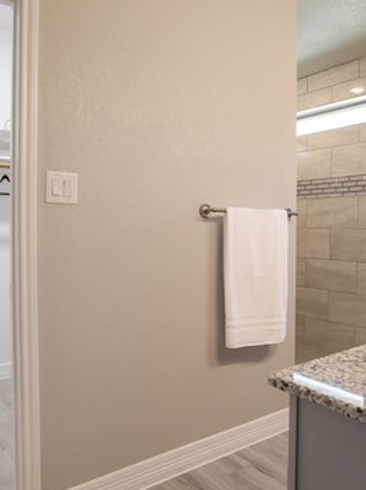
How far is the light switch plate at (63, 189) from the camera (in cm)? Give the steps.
Edge pixels: (61, 171), (61, 204)
Actual size ≈ 11.9 cm
Size in the image = 204 - 171 = 33 px
Focal length ≈ 410 px
Depth = focal length * actual size / size in the image = 410 * 11.9 / 33 = 147.8 cm
